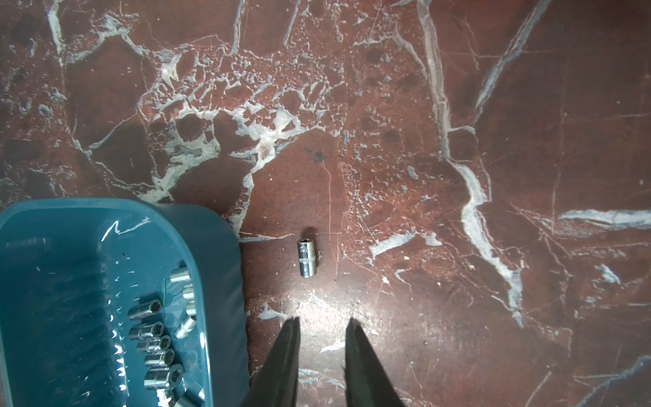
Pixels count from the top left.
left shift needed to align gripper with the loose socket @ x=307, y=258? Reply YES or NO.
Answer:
YES
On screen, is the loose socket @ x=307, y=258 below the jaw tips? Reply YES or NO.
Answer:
NO
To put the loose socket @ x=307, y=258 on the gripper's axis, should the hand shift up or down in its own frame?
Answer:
down
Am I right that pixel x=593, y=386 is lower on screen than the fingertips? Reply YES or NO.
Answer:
YES
